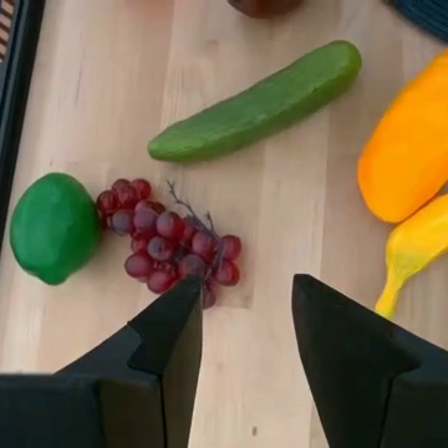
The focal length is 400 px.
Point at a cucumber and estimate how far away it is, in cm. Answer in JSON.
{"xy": [299, 88], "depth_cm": 27.4}
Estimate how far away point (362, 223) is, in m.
0.273
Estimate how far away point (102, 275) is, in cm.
34.1
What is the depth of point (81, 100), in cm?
38.3
